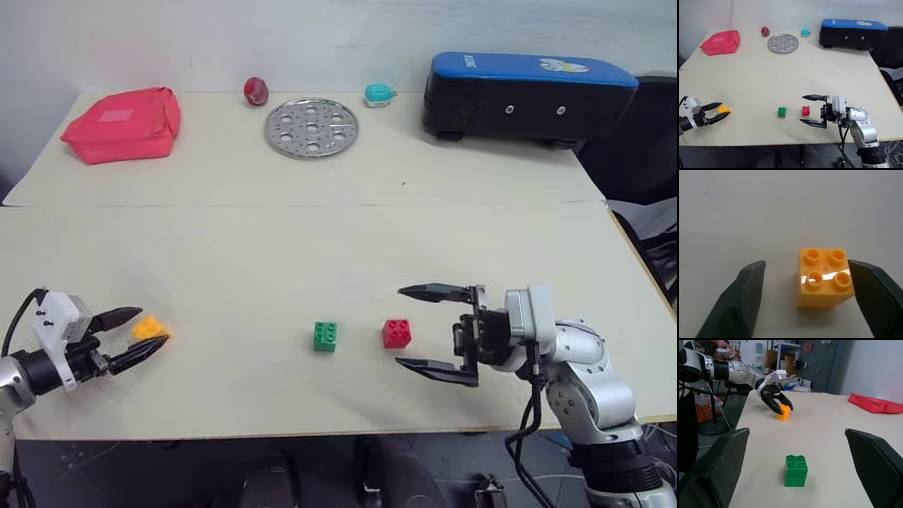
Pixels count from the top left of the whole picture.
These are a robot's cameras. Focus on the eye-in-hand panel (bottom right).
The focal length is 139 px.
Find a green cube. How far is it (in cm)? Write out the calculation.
Location: (796, 471)
Edges: (796, 486), (796, 456)
Size in pixels = 486 - 456 = 30 px
Actual size ~ 4.6 cm
Depth = focal length * actual size / size in pixels = 139 * 4.6 / 30 = 21.3 cm
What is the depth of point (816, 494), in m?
0.204
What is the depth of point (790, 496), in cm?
19.6
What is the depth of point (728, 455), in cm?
6.7
